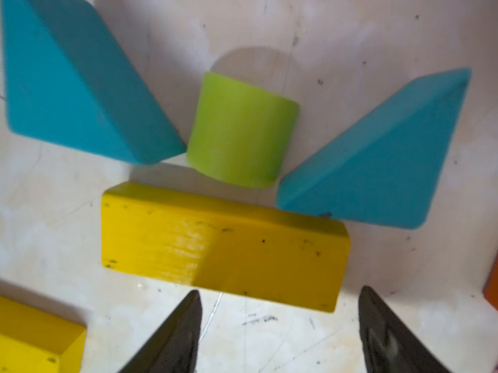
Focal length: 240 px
(1) Which of the lime-green cylinder at [245, 120] or the yellow block at [254, 251] survives longer if the picture is cropped downward from its top?
Solution: The yellow block.
(2) Pushing the teal triangle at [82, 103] from its right side in the image, would it travel toward the middle or the edge of the photo?
Solution: The edge.
(3) Which way would a fan aimed from the teal triangle at the lime-green cylinder at [245, 120] push the air, right or left as seen by the camera?
Solution: Right.
